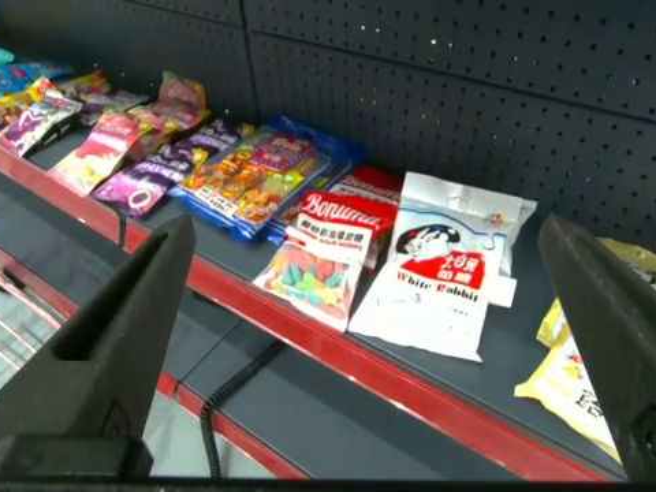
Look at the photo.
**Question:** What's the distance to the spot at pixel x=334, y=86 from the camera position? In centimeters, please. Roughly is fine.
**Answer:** Depth: 66 cm.

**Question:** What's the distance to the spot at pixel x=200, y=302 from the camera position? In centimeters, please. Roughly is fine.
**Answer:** Depth: 101 cm.

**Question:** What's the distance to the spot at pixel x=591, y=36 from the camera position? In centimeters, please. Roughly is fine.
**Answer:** Depth: 45 cm.

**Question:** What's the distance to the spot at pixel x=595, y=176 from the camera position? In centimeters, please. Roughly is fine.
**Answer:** Depth: 53 cm.

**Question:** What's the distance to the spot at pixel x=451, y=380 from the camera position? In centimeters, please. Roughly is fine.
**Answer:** Depth: 45 cm.

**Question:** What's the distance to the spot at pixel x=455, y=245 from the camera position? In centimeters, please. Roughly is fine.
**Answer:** Depth: 51 cm.

